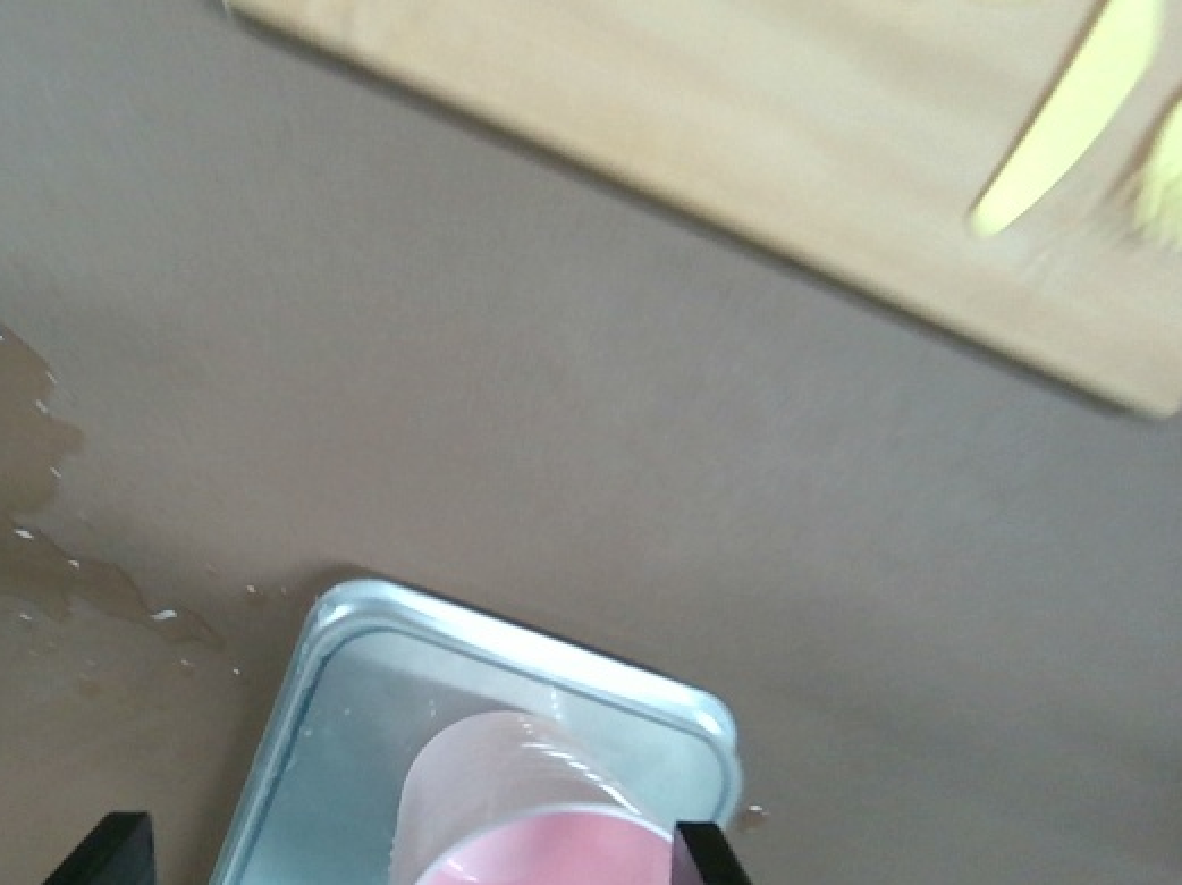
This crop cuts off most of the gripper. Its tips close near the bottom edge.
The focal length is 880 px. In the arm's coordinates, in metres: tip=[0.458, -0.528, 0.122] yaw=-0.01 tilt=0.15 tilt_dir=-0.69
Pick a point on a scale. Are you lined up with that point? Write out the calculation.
Scale: pixel (293, 763)
Going straight down, the gripper lands at: (397, 695)
Gap right in the picture: about -0.031 m
Gap up in the picture: about -0.019 m
Picture right, in the arm's axes = (cos(yaw), sin(yaw)) = (cos(-0.01), sin(-0.01)) = (1.000, -0.010)
Picture up, in the arm's axes = (-sin(yaw), cos(yaw)) = (0.010, 1.000)
Move = gap right * picture right + gap up * picture up = -0.031 * (1.000, -0.010) + (-0.019) * (0.010, 1.000) = (-0.031, -0.019) m
Goal = tip + move = (0.458, -0.528) + (-0.031, -0.019) = (0.427, -0.547) m
Length of the move = sqrt((-0.031)^2 + (-0.019)^2) = 0.036 m
Lined up (within 0.02 m)? 0.036 >= 0.02, so no
